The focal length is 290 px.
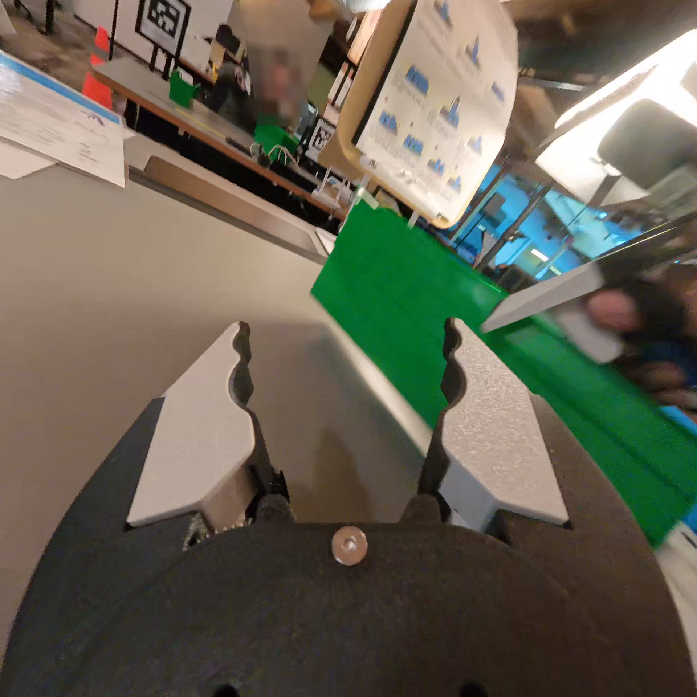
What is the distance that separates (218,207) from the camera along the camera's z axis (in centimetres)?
41.0

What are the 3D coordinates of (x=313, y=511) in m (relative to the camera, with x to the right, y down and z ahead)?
(-0.020, 0.093, 0.167)

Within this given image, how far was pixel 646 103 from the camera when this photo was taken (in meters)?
0.186

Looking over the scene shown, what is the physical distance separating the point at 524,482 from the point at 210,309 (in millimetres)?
245

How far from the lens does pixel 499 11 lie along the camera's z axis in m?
0.549

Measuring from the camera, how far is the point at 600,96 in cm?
55.8

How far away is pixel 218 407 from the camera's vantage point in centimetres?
8.3

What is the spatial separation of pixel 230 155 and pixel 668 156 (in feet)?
5.197

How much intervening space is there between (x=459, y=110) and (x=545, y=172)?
328 millimetres

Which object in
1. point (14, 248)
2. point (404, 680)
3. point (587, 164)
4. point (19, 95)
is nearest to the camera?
point (404, 680)

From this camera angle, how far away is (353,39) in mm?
4389

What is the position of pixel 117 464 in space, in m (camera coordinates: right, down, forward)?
(-0.054, 0.027, 0.068)

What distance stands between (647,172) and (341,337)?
274 millimetres

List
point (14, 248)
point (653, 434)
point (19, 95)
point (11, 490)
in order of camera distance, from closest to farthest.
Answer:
point (11, 490)
point (653, 434)
point (14, 248)
point (19, 95)

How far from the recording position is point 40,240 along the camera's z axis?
199mm

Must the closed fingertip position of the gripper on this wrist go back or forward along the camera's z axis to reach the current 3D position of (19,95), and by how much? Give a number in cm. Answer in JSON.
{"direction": "forward", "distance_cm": 16.5}

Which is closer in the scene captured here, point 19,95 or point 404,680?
point 404,680

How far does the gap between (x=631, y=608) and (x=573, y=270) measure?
17.0cm

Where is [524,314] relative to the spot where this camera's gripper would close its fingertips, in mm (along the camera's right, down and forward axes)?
(103, -4, 19)

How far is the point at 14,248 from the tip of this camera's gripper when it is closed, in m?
0.216

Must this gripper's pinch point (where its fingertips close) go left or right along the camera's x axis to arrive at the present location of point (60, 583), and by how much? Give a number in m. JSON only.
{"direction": "left", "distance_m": 0.049}

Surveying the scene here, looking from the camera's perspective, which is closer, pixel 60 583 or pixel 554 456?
pixel 60 583

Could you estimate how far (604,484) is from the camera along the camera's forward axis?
64mm

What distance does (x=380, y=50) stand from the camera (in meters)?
0.452

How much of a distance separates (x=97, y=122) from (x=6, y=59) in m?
0.121

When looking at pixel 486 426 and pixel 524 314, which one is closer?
pixel 486 426

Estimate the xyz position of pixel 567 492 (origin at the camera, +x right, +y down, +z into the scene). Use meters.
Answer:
(0.047, 0.031, 0.062)
